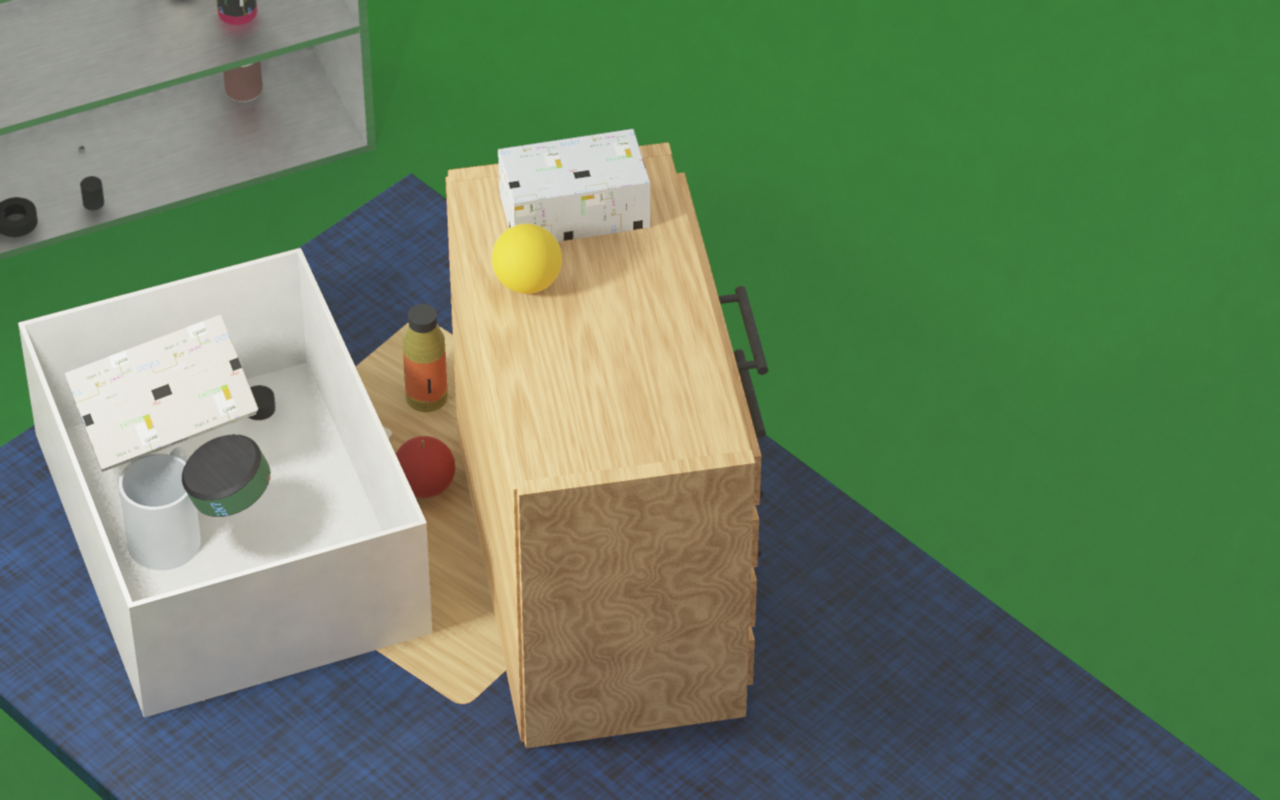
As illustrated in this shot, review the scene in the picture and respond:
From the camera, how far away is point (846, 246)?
5.624m

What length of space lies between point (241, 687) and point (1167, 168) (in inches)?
82.19

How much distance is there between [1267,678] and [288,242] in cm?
147.0

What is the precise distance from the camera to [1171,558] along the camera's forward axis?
524.9cm

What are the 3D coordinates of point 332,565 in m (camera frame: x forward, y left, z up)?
(3.998, 0.298, -0.161)

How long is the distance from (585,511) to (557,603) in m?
0.130

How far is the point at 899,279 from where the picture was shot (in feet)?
18.312

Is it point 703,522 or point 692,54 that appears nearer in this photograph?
point 703,522

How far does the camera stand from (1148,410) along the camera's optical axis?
17.785 feet

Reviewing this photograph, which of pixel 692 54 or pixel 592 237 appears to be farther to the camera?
pixel 692 54

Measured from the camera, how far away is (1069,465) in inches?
210.84

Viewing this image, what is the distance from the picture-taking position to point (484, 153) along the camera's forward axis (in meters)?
5.744

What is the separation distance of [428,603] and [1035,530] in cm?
138.7

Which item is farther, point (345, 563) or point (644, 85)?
point (644, 85)

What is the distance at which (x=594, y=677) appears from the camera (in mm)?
3970

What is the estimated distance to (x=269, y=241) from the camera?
18.462 ft

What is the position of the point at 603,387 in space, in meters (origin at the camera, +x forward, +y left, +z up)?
(3.844, 0.034, 0.012)
